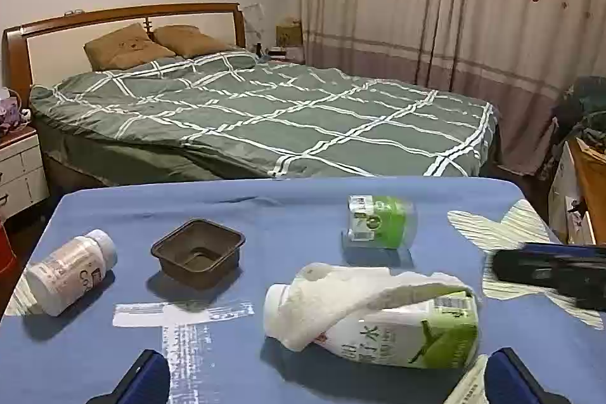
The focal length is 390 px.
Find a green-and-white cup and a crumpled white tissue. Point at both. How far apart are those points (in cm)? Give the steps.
Green-and-white cup: pixel (380, 221), depth ≈ 37.7 cm
Crumpled white tissue: pixel (357, 293), depth ≈ 26.0 cm
Difference in the image plane ≈ 6.6 cm
Depth difference = 37.7 − 26.0 = 11.7 cm
Straight-line distance = √(difference in the image plane² + depth difference²) = √(6.6² + 11.7²) = 13.4 cm
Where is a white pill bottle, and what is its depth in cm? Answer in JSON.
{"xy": [71, 272], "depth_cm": 27.3}
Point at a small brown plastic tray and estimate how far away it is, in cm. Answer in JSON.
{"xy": [198, 253], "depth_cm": 36.6}
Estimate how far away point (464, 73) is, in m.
2.680
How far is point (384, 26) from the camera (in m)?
2.807
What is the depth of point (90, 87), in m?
1.571
